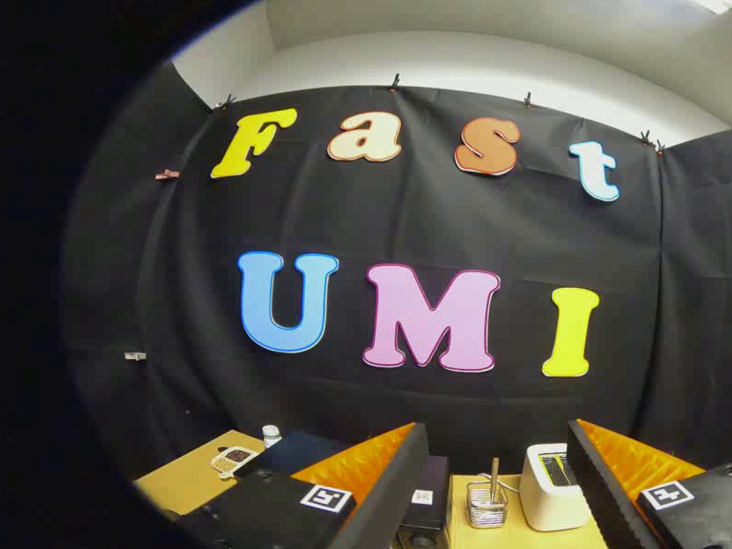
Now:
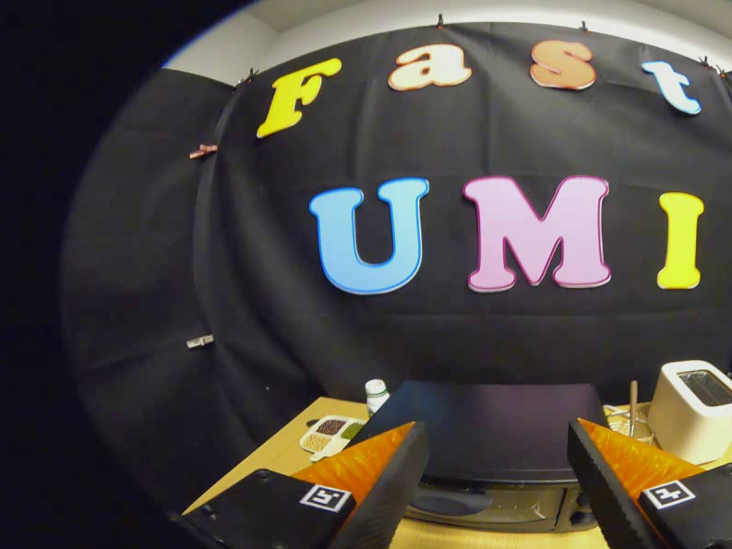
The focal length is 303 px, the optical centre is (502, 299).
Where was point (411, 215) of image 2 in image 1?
[320, 289]
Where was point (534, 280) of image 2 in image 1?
[422, 362]
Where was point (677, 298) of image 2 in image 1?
[562, 385]
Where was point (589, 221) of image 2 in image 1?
[477, 314]
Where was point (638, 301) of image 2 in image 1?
[522, 386]
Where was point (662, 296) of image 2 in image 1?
[547, 383]
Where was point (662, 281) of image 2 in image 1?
[547, 370]
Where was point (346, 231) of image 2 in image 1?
[265, 292]
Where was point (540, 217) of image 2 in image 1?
[431, 306]
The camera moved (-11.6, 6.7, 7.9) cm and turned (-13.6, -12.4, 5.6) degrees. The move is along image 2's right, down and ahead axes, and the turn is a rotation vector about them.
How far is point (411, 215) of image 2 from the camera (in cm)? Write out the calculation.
In image 1: (320, 289)
Lens distortion: too large to triangulate
Estimated depth ~ 70.8 cm
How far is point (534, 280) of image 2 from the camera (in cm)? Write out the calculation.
In image 1: (422, 362)
Lens distortion: too large to triangulate
Estimated depth ~ 75.0 cm
